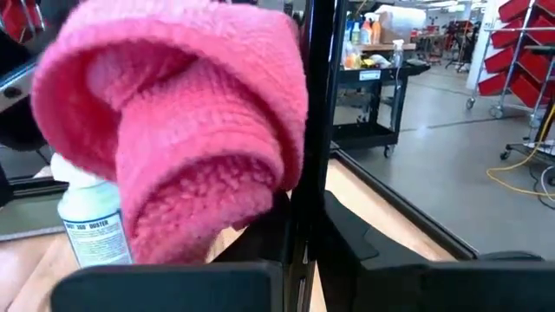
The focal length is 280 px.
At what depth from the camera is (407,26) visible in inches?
98.74

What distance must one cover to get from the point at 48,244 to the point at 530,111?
437.8 cm

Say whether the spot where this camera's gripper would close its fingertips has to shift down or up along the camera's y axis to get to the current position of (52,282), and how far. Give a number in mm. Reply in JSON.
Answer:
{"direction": "down", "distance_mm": 153}

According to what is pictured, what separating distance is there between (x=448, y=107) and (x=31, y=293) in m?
4.517

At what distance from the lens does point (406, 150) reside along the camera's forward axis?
9.088ft

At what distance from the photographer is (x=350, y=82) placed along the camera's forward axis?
2.313 m

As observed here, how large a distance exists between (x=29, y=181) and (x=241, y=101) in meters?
0.727

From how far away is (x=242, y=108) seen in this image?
7.5 centimetres

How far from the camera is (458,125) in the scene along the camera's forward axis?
342.6 centimetres

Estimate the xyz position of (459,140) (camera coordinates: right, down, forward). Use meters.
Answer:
(1.939, -0.158, 2.958)

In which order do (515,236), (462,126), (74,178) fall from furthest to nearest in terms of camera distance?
1. (462,126)
2. (515,236)
3. (74,178)

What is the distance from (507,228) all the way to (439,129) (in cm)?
187.2

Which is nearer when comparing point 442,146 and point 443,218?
point 443,218

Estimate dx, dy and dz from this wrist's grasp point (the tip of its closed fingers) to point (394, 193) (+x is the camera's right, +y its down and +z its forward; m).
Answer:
(0.219, 0.056, 0.438)

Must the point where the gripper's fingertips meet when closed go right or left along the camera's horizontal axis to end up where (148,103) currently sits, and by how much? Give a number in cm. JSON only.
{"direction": "left", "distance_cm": 4.6}

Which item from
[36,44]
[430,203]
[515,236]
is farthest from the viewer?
[430,203]

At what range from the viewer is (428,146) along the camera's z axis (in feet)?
9.355

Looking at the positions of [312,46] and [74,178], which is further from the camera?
[74,178]

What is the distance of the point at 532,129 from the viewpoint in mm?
2838

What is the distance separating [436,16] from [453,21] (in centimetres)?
25.5

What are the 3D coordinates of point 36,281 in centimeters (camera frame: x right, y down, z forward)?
(-32.6, 17.1, 37.9)

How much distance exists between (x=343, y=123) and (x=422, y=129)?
42.84 inches

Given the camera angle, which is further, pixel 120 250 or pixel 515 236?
pixel 515 236

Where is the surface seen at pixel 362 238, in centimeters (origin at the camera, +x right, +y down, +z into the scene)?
(2.1, 2.0, 6.8)

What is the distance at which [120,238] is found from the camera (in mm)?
273

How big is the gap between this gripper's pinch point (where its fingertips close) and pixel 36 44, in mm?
144

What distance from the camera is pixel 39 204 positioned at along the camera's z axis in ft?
1.752
